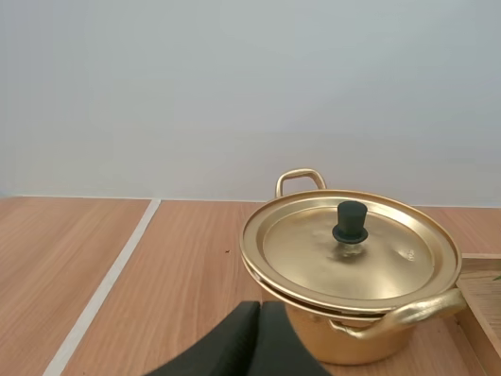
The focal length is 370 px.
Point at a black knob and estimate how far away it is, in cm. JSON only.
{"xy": [350, 231], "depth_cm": 28.1}
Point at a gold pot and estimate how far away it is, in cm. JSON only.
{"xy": [363, 268], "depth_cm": 25.9}
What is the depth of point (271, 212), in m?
0.324
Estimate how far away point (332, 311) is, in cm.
22.6
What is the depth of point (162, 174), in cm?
47.2
